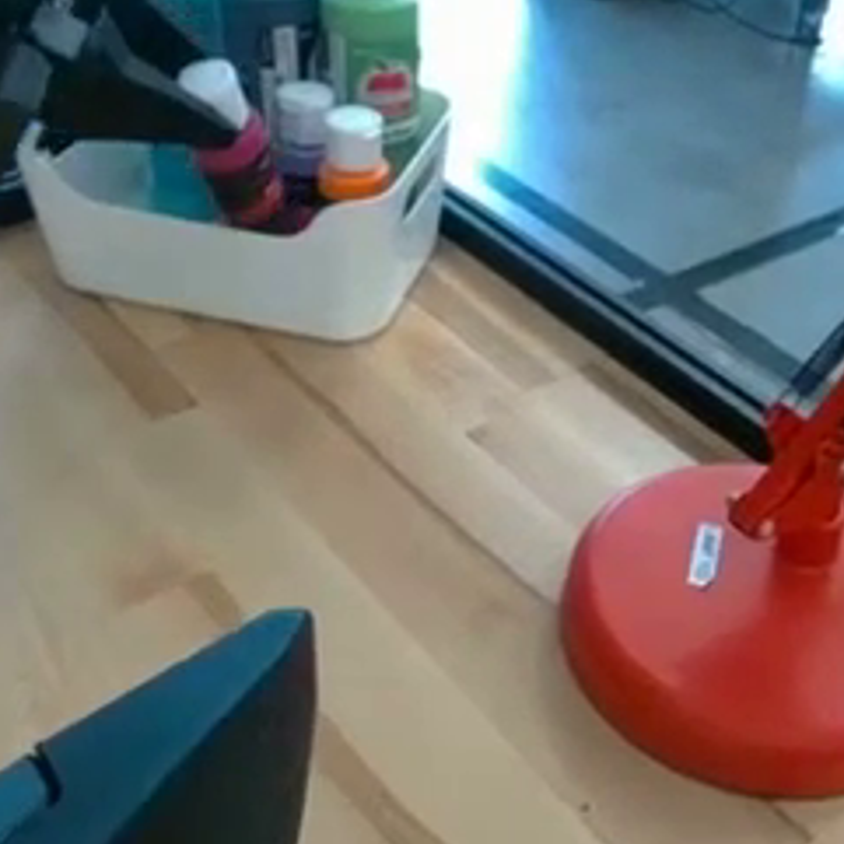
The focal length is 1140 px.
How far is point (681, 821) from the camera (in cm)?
37.1
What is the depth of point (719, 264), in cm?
230.0
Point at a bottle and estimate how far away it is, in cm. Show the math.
Pixel: (369, 8)
Edge pixels: (327, 38), (418, 38)
Span in the image = 418 − 327 = 91 px
Physical span ≈ 4.3 cm
Distance = focal length × physical span / span in the image = 1140 × 4.3 / 91 = 53.9 cm
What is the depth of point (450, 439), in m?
0.51
